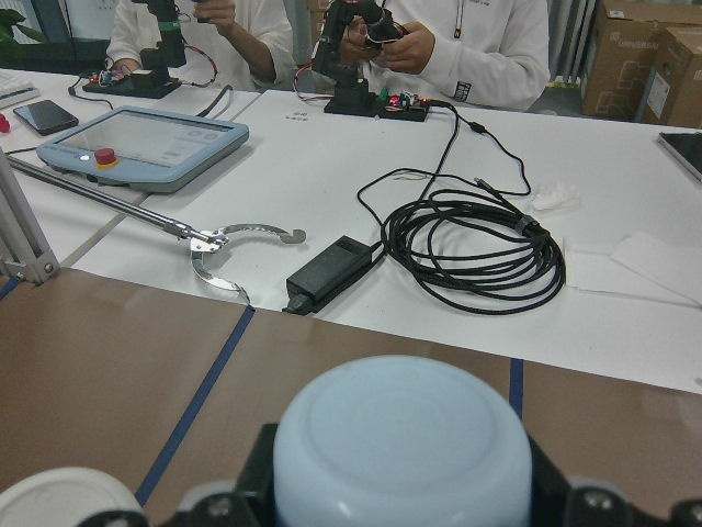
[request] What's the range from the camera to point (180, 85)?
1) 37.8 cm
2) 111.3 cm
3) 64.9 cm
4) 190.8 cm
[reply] 2
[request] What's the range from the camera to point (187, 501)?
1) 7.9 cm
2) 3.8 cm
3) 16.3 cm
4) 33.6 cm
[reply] 4
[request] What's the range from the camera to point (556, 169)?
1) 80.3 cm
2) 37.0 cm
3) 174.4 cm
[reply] 1
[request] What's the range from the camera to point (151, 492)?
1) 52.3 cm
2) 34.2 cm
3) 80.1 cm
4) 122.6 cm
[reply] 2
